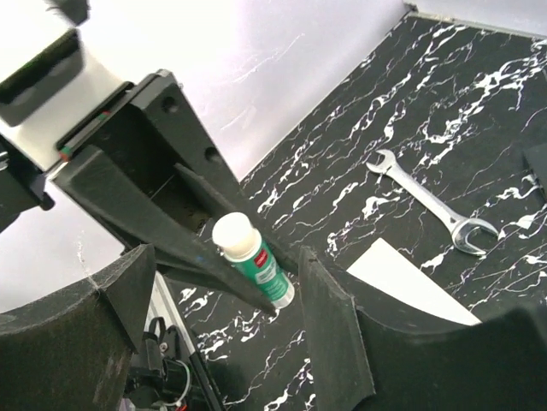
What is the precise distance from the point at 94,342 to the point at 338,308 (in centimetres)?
5.8

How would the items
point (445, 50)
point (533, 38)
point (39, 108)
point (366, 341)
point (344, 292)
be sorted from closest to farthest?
point (366, 341)
point (344, 292)
point (39, 108)
point (533, 38)
point (445, 50)

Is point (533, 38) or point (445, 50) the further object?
point (445, 50)

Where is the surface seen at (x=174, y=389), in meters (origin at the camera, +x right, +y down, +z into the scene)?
(-0.142, 0.264, 0.519)

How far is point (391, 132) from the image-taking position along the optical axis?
2.040 feet

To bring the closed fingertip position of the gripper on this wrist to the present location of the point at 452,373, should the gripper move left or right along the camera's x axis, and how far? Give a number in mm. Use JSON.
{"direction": "right", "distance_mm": 43}

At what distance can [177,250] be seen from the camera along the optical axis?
0.18m

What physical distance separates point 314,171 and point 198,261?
503mm

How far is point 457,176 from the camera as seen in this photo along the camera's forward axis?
526 mm

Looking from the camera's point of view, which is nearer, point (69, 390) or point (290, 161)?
point (69, 390)

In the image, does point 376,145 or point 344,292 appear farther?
point 376,145

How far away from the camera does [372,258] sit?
0.52 metres

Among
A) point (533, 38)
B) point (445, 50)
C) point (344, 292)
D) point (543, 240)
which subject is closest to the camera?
point (344, 292)

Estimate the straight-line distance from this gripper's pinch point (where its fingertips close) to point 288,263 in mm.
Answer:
56

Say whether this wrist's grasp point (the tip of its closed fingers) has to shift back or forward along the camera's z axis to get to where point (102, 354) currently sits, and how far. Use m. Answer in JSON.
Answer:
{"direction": "back", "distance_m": 0.059}

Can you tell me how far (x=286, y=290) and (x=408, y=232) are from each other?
1.195 ft

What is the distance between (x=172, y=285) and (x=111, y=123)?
0.58 metres

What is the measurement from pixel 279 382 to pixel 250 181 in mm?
372

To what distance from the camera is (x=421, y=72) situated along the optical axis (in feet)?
2.16

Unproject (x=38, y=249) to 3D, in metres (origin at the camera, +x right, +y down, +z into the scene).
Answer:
(-0.438, 0.082, 0.655)

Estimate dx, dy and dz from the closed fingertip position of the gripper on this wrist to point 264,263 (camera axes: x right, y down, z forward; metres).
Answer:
(0.015, 0.009, 0.033)

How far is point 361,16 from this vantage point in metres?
0.76

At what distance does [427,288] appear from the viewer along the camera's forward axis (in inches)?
18.42

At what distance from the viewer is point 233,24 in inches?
24.70

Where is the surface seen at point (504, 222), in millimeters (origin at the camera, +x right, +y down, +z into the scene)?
(279, 20, 468)

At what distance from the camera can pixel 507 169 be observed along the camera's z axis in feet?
1.64

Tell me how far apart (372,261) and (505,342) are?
1.633 feet
